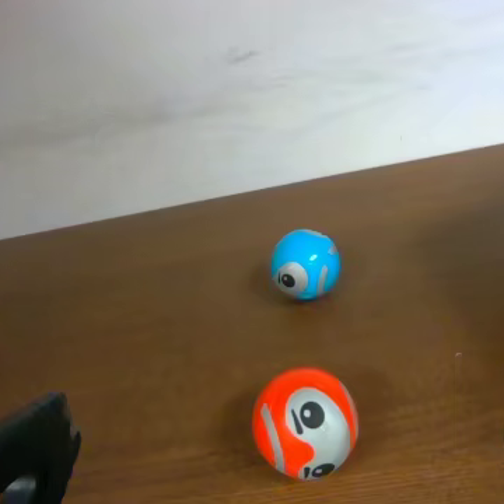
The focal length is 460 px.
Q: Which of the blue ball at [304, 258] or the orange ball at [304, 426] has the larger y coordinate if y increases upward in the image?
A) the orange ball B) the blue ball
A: B) the blue ball
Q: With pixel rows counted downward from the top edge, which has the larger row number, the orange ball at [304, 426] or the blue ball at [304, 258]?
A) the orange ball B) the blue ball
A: A) the orange ball
